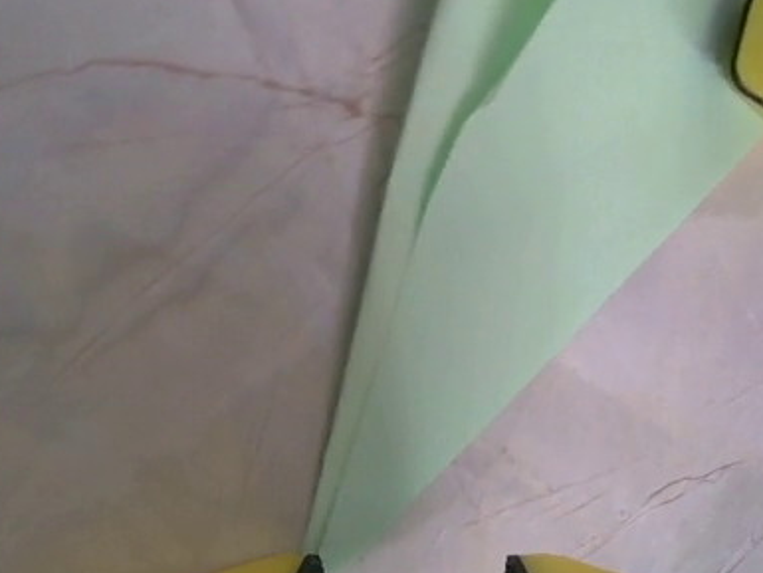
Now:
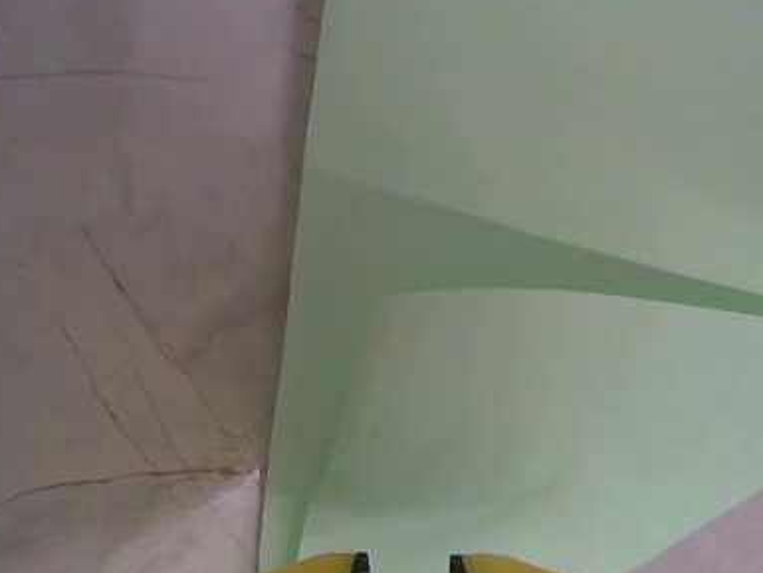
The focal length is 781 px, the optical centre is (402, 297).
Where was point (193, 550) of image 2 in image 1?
[299, 216]
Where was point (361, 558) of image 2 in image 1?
on the gripper
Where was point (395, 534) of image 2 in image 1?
[509, 252]
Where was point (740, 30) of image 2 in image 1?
out of view
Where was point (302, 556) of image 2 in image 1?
[415, 258]
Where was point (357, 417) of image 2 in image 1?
[494, 75]
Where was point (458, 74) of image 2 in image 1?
out of view
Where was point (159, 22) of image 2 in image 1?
out of view
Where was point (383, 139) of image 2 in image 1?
out of view
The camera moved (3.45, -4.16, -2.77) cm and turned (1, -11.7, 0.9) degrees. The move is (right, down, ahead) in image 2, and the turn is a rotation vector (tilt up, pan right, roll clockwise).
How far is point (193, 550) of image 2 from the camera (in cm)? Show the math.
Match in image 1: (299, 216)
Lens distortion: small
Corrected for the turn = (299, 216) rotated by (-1, 11.7, -0.9) degrees = (458, 231)
Shift in y = 231 - 550 = -319 px
Pixels from centre = 231 - 297 = -66 px
Depth = (focal length * move down - pixels from centre * move ahead) / shift = (781 * (-4.16) - (-66) * (-2.77)) / (-319) = (-3248.96 - 182.82) / (-319) = -3431.78 / (-319) = 10.8 cm
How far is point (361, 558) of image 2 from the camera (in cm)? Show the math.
Match in image 1: it moves with the camera, so can't triangulate
Estimated depth ≈ 9.2 cm
